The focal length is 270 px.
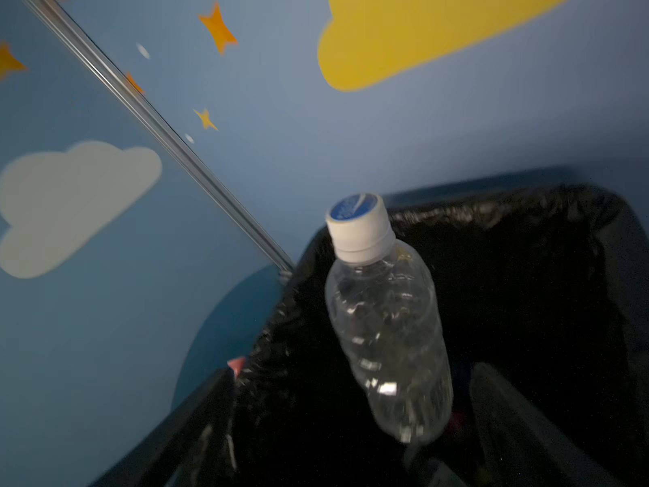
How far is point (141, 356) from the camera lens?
0.654 m

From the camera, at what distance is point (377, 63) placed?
27.7 cm

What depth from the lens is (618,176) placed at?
0.779ft

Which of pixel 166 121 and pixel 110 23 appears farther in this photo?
pixel 166 121

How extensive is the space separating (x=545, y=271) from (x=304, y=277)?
245 mm

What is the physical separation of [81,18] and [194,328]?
615mm

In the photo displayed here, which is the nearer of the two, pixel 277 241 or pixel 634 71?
pixel 634 71

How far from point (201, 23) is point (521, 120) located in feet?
1.316

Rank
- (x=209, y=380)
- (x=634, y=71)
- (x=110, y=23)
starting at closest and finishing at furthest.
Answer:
1. (x=209, y=380)
2. (x=634, y=71)
3. (x=110, y=23)

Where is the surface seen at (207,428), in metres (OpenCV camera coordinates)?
(-0.035, 0.053, 0.091)

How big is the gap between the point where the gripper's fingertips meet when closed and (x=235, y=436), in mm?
200

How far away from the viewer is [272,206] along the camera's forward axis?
2.087 feet

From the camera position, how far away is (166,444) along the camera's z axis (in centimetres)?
7.3

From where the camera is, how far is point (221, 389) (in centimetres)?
9.8

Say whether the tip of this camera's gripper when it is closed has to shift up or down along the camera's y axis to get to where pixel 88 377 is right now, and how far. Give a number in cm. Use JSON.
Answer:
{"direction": "down", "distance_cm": 20.0}

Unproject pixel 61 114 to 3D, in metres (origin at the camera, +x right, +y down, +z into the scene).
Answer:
(-0.498, -0.231, 0.547)

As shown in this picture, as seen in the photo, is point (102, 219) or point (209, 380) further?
point (102, 219)

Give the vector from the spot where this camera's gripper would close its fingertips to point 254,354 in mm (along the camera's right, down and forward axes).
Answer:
(-74, 58, 188)

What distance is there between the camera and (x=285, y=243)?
29.64 inches

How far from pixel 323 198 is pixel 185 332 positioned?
47.6 centimetres

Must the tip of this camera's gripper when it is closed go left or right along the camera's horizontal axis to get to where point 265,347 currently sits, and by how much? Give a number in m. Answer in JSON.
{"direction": "left", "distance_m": 0.064}

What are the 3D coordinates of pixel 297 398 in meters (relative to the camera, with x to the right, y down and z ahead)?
(-0.026, 0.147, 0.294)

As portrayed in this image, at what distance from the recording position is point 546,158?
25.9 centimetres

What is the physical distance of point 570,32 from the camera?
0.184 meters

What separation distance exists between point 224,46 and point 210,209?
42.9cm

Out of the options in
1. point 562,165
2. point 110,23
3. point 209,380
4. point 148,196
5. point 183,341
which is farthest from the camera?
point 183,341

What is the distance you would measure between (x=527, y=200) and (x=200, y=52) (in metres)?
0.453
